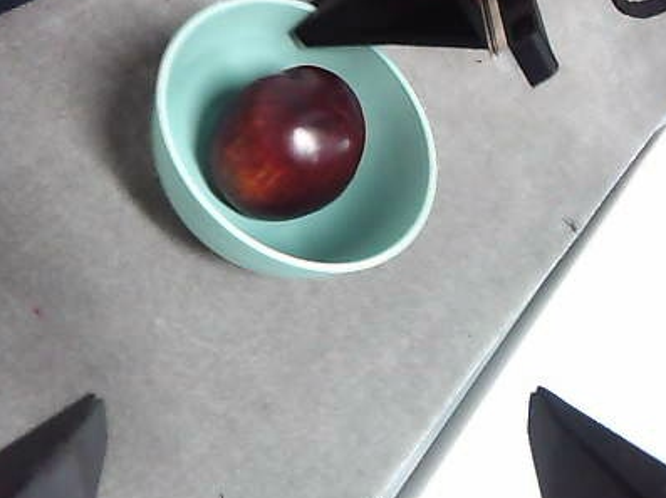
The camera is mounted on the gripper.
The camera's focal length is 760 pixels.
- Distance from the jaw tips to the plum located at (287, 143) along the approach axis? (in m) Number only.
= 0.184
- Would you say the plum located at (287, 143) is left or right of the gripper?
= left
